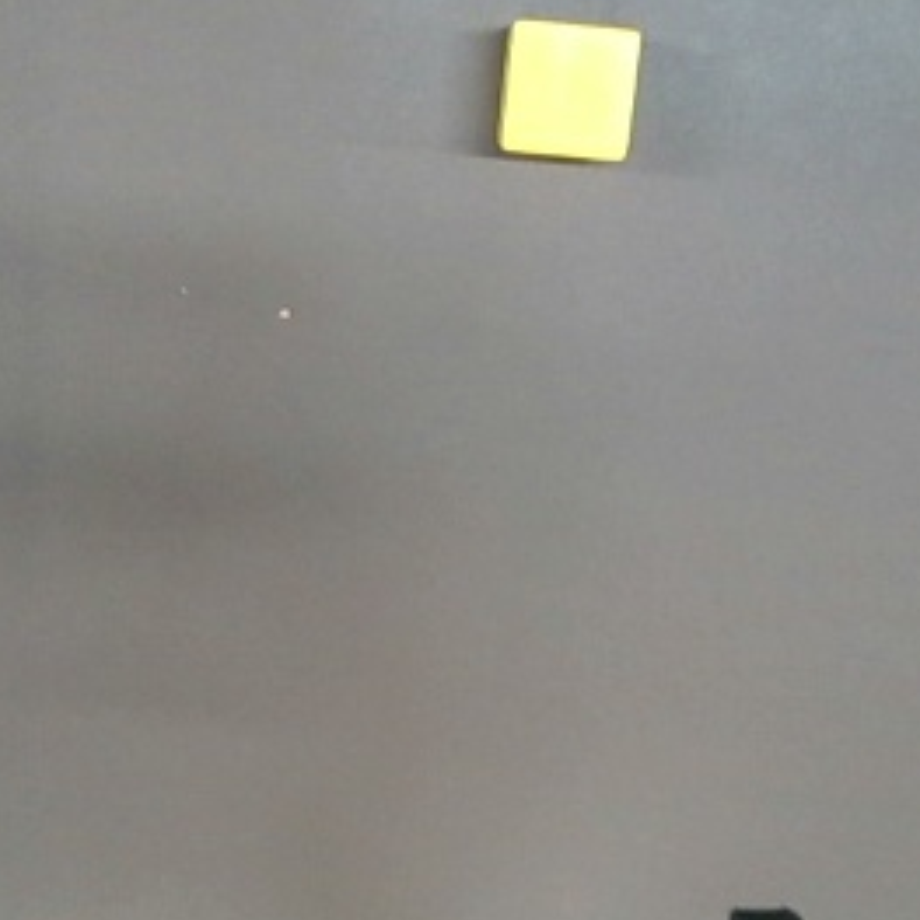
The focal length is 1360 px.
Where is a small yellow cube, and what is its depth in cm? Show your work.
Location: (571, 75)
Endpoints: (562, 159), (575, 26)
Span in the image = √((575 − 562)² + (159 − 26)²) = 134 px
Real span ≈ 5.0 cm
Depth = focal length × real span / span in the image = 1360 × 5.0 / 134 = 50.7 cm
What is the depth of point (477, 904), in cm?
66.4
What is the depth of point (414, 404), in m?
0.600
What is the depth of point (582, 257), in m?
0.581
